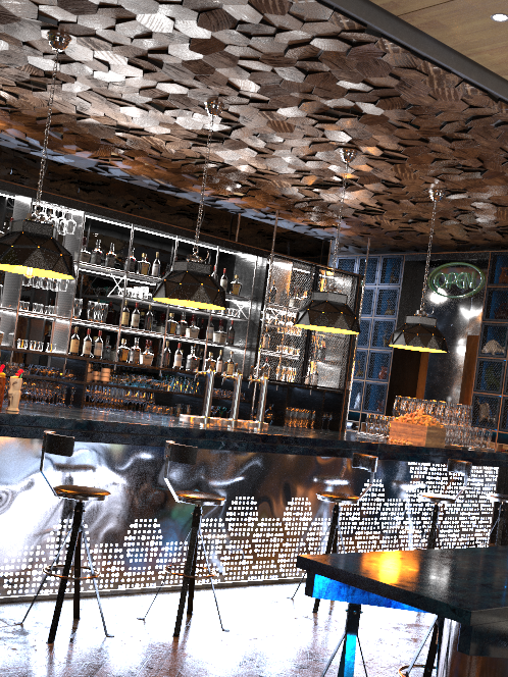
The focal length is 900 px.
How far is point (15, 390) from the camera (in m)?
5.59
